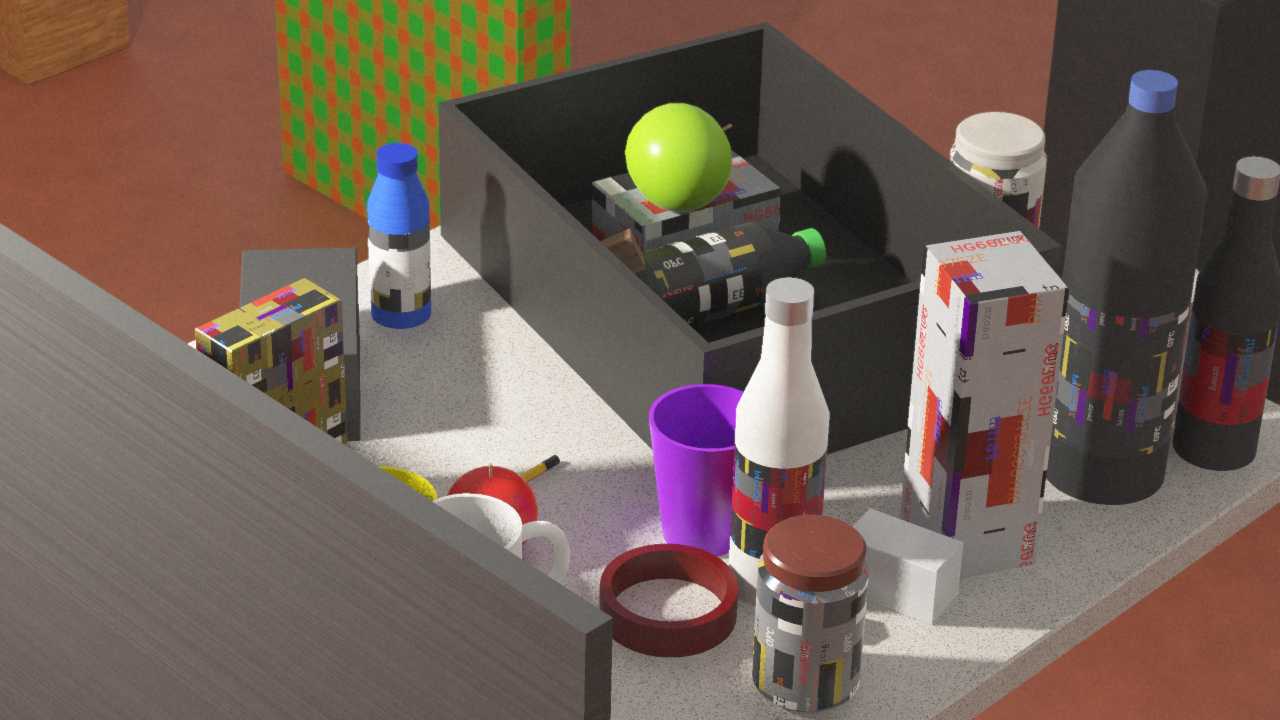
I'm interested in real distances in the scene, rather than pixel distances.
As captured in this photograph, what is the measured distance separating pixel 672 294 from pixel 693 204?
0.086 meters

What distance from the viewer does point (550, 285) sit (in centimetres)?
217.1

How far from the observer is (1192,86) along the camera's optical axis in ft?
11.081

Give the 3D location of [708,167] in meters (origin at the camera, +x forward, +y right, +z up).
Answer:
(2.202, 0.052, 0.145)

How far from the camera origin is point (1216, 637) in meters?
3.429

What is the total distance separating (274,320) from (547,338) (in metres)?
0.339

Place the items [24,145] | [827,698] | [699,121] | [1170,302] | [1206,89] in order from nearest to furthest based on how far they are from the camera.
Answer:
[827,698]
[1170,302]
[699,121]
[1206,89]
[24,145]

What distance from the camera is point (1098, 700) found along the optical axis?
332.8 centimetres

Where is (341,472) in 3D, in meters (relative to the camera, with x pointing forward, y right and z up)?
(1.634, -0.167, -0.063)

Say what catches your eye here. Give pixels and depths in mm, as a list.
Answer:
- bottle (1127,302): 1956 mm

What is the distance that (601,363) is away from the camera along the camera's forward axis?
2.128 metres

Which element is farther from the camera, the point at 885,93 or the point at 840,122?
the point at 885,93

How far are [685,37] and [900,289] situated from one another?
105.22 inches

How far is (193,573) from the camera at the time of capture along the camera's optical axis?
1.802 metres

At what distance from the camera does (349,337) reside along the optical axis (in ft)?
6.782

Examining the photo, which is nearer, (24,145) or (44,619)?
(44,619)

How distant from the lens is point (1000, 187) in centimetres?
218.9

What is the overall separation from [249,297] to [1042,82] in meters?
2.664
